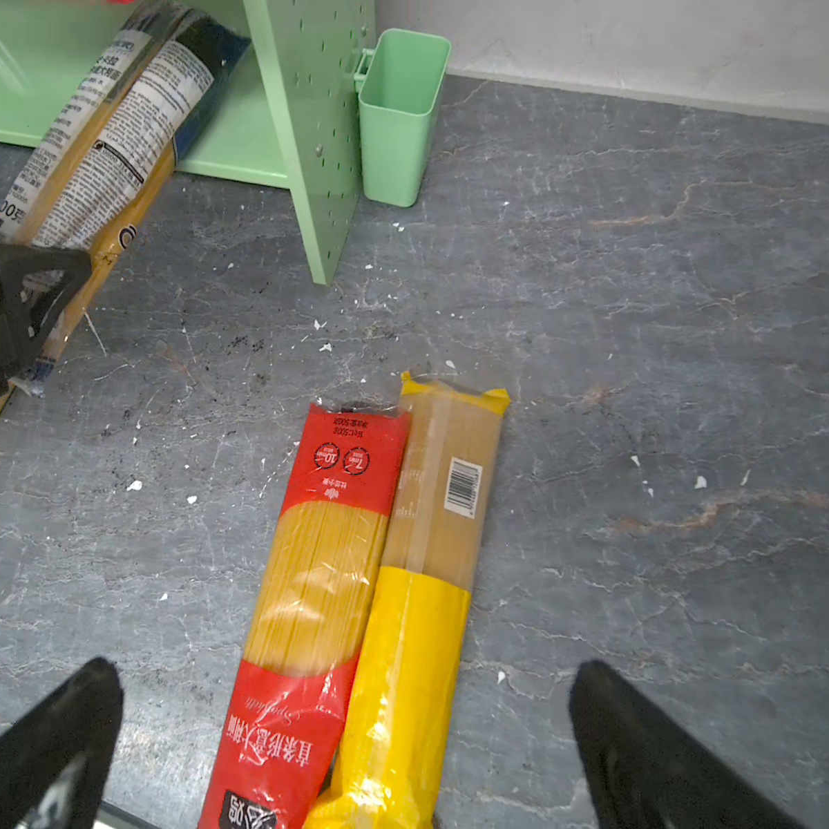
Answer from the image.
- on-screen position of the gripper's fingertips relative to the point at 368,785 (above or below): Above
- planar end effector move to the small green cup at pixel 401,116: Right 1.4 in; up 4.8 in
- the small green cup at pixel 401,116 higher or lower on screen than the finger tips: Higher
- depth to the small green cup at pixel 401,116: 14.7 in
